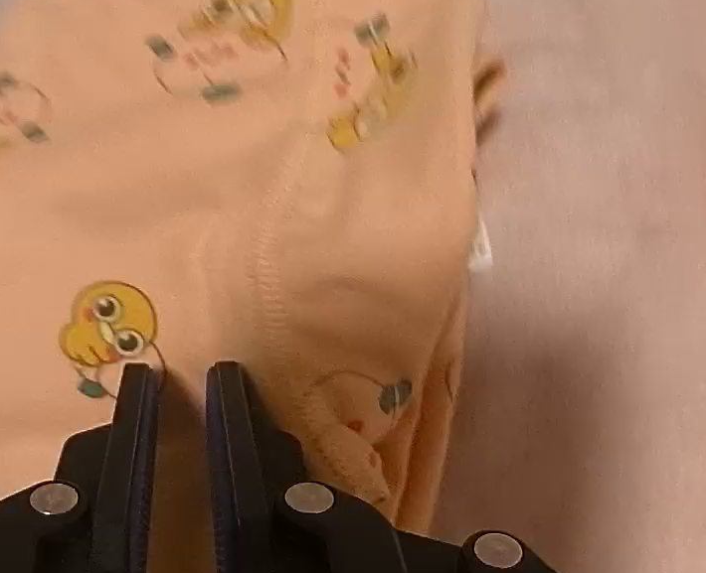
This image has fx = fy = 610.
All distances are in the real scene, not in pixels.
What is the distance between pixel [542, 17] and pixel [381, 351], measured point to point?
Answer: 122 mm.
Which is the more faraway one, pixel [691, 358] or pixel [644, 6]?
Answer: Pixel [644, 6].
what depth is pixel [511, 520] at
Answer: 117 mm.
